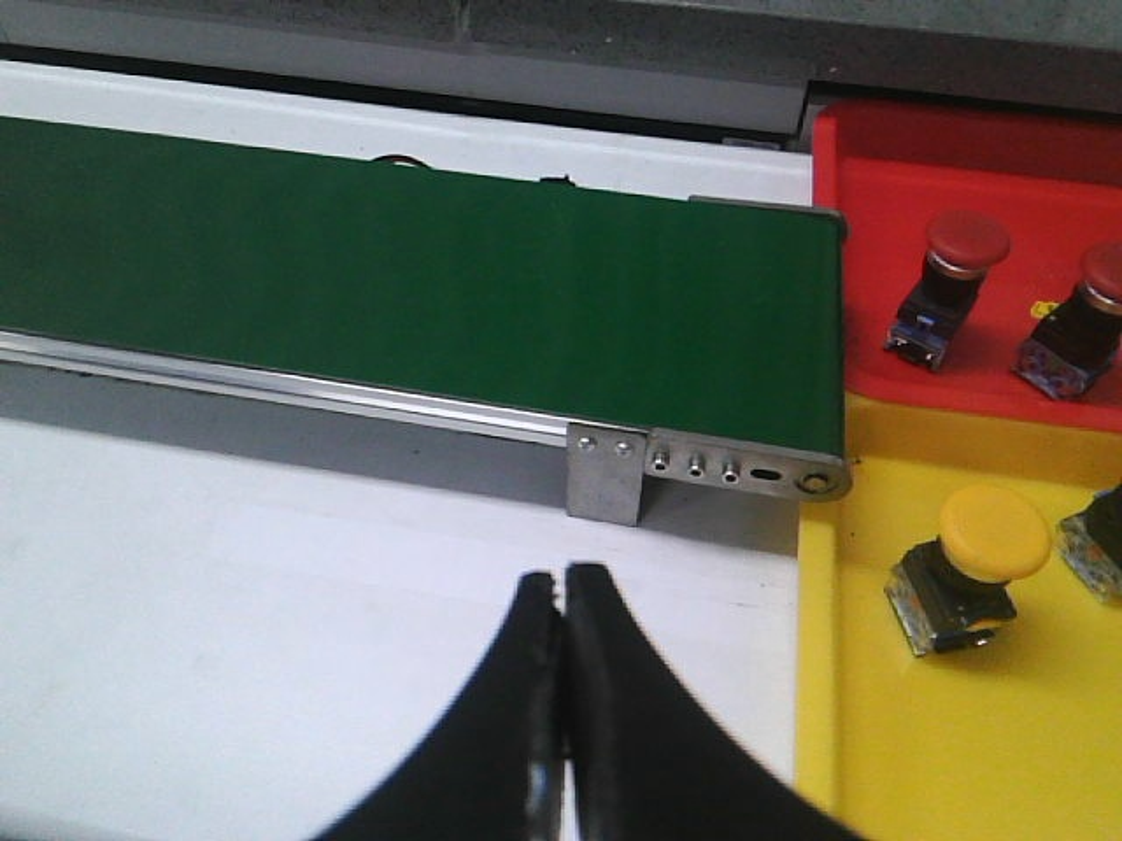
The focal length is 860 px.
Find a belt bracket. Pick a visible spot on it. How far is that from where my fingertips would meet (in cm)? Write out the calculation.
Where the fingertips would meet: pixel (577, 637), depth ≈ 11.7 cm
Belt bracket: pixel (609, 479), depth ≈ 37.2 cm
Ahead = object depth − fingertip depth = 37.2 − 11.7 = 25.5 cm
Right of the fingertips ≈ 2.0 cm
Down from the fingertips ≈ 0.2 cm
Distance = √(ahead² + right² + down²) = √(25.5² + 2.0² + 0.2²) = 25.6 cm
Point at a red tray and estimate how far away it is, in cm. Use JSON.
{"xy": [877, 246], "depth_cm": 51.6}
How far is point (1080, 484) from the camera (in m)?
0.40
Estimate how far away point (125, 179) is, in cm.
45.1
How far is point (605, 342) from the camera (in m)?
0.38
